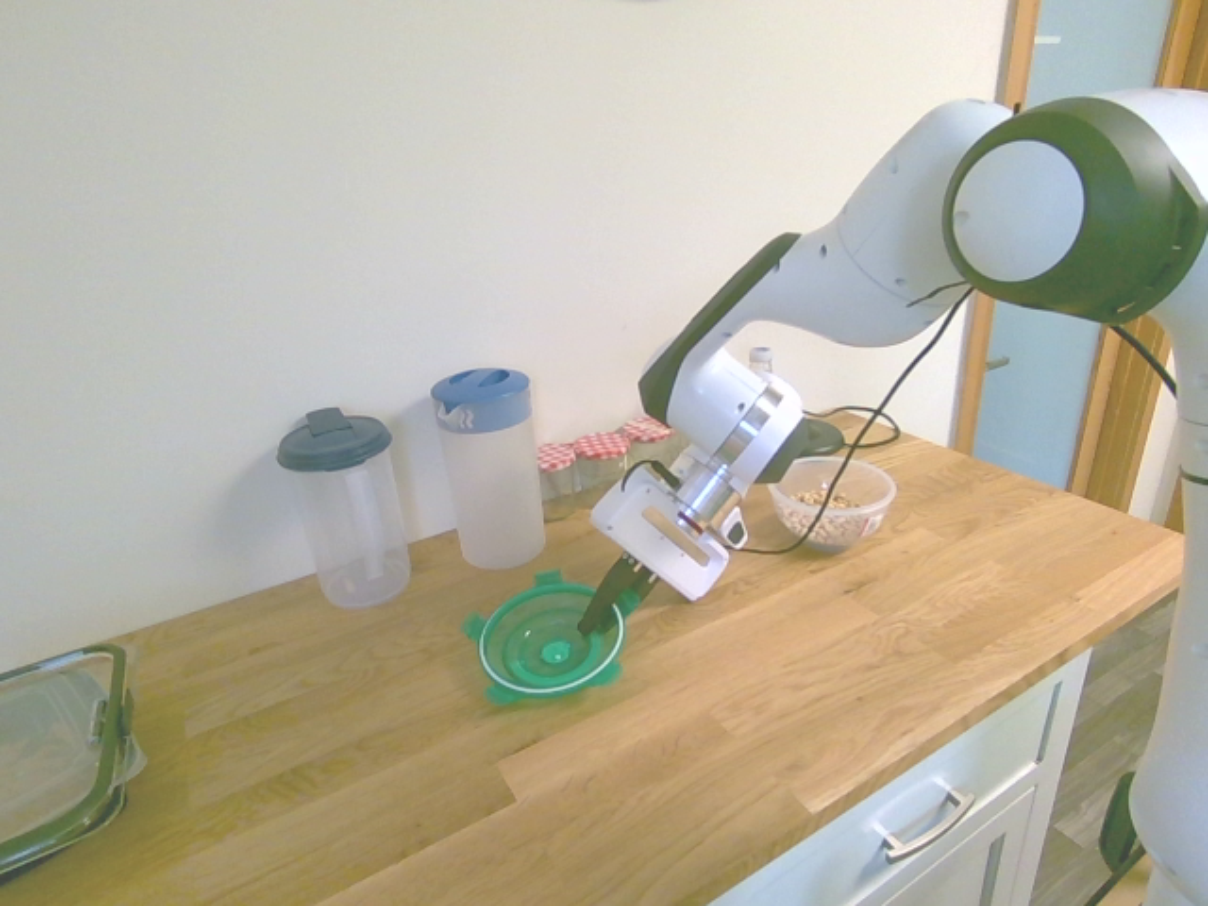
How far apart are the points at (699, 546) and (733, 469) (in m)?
0.142
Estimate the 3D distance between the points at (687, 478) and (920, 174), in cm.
41.0
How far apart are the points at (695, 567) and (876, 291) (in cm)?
42.2
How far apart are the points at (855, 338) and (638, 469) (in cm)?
28.3
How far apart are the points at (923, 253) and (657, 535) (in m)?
0.415
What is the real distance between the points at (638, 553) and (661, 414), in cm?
15.9
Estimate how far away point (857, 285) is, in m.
0.544
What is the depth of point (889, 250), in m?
0.516
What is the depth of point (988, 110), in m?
0.473
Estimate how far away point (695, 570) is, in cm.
87.0
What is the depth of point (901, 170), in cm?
49.9
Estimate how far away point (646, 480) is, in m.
0.789
